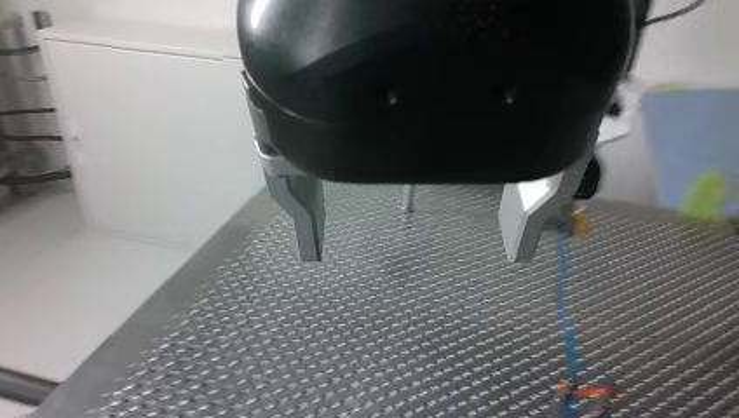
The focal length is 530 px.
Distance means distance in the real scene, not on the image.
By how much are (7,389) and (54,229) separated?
167.5cm

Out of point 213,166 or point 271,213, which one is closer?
point 271,213

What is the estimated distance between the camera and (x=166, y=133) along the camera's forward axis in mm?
1674

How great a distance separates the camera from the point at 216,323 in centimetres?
60.9

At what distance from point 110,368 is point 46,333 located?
4.059ft

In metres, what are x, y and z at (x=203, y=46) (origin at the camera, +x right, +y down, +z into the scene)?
(-0.501, -0.522, 1.545)

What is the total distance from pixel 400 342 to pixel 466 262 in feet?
0.631

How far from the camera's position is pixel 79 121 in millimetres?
1724

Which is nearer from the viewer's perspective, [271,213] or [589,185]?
[589,185]

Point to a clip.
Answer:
(583, 392)

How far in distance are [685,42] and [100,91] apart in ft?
5.169

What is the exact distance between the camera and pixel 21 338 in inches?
60.30

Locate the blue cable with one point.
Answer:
(567, 323)

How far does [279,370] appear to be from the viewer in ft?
1.815

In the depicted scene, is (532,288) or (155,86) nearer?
(532,288)

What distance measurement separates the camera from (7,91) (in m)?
2.021

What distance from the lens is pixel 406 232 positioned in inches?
31.51

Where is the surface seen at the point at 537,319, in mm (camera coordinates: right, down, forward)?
(198, 115, 646)

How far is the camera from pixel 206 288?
0.661 m
